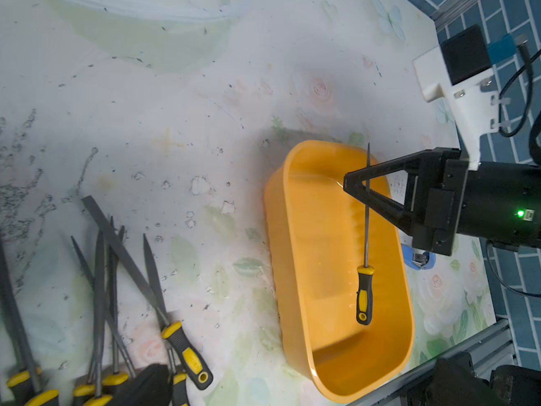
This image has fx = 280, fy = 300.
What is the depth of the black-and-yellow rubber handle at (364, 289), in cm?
28.0
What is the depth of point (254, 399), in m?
0.274
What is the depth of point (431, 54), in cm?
19.2
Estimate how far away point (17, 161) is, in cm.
20.6
